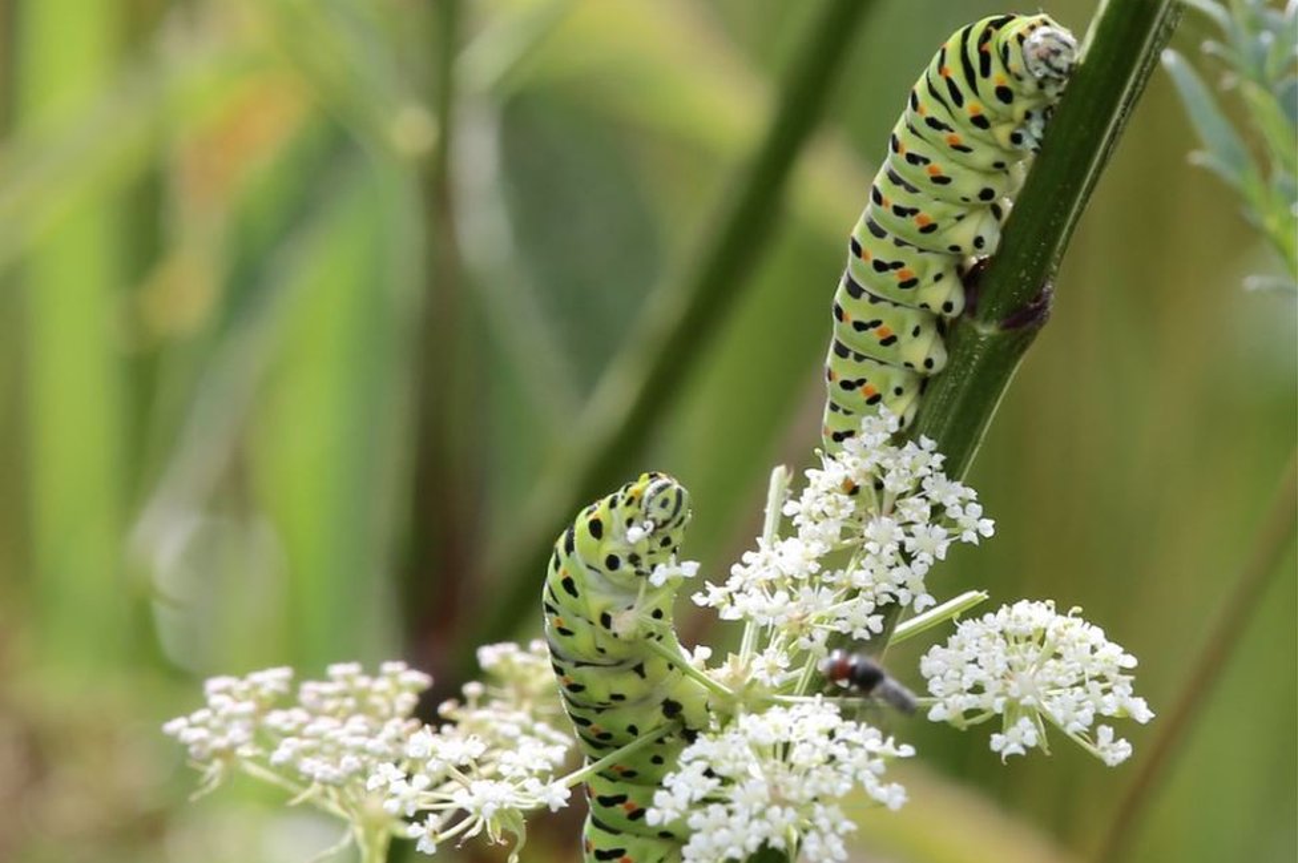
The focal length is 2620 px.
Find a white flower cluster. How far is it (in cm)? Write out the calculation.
Location: (391, 745)
Endpoints: (164, 729), (567, 753)
Size in the image = sqrt((567 - 164)^2 + (753 - 729)^2) = 404 px
Physical size: about 3.1 cm
Depth = focal length * physical size / size in the image = 2620 * 3.1 / 404 = 20.1 cm
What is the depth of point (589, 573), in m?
0.19
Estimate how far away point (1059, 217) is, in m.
0.18
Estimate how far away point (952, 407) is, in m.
0.19
